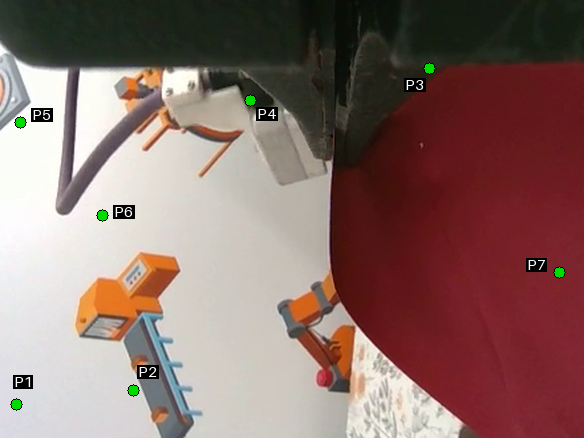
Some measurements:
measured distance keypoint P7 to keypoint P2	63.2 cm
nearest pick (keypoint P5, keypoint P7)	keypoint P7
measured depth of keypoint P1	65.6 cm
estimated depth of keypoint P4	20.3 cm
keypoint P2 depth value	68.2 cm
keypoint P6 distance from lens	71.6 cm
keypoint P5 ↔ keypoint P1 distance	35.8 cm
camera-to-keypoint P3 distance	8.0 cm
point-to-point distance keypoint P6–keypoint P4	56.5 cm
